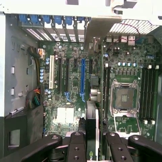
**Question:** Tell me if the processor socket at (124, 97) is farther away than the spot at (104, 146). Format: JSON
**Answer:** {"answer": true}

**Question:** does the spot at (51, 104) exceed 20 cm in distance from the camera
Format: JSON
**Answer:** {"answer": true}

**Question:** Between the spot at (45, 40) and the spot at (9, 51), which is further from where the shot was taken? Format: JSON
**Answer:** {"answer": "spot at (45, 40)"}

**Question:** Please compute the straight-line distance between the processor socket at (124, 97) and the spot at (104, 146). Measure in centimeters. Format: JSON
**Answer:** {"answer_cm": 27.4}

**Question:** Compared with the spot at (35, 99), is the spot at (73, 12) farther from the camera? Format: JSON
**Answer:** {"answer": false}

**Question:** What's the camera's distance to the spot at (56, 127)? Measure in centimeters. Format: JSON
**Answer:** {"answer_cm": 36.6}

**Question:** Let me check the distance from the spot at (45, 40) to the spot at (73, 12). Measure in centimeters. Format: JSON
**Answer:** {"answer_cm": 16.9}

